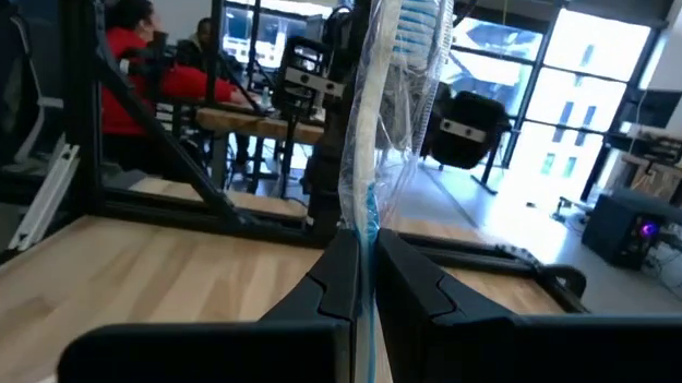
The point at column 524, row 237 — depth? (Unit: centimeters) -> 294
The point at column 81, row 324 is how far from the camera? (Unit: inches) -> 13
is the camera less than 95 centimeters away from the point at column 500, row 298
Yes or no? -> yes
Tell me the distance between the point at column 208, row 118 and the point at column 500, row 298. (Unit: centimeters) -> 135
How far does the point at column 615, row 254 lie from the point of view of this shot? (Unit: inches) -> 108
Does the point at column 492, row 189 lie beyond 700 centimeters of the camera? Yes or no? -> no
